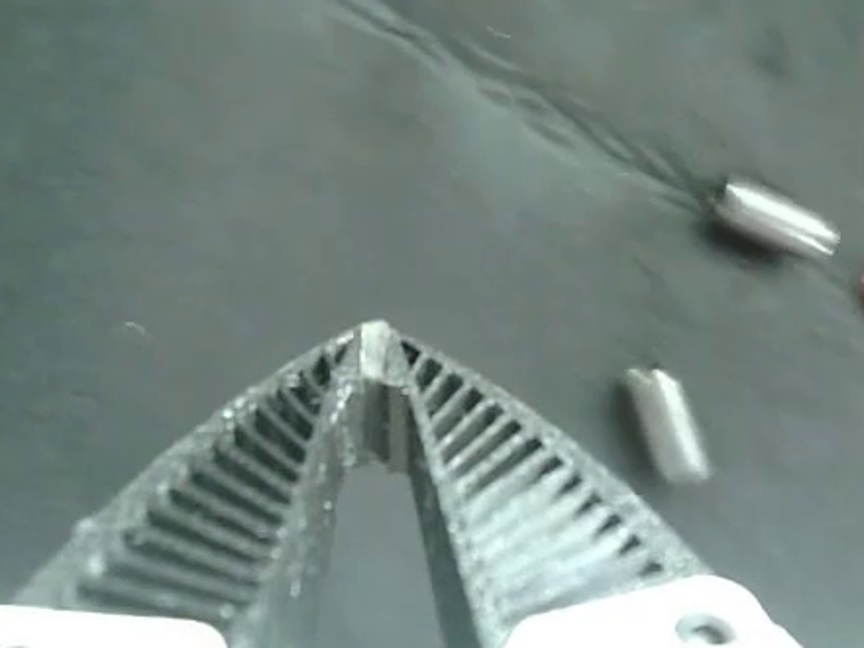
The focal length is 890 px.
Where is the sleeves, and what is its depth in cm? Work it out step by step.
Location: (666, 427)
Endpoints: (646, 370), (690, 484)
Span in the image = sqrt((690 - 646)**2 + (484 - 370)**2) = 122 px
Actual span ~ 3.6 cm
Depth = focal length * actual span / span in the image = 890 * 3.6 / 122 = 26.3 cm
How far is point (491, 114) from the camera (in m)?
0.279
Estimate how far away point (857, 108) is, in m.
0.294
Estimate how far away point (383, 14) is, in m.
0.278
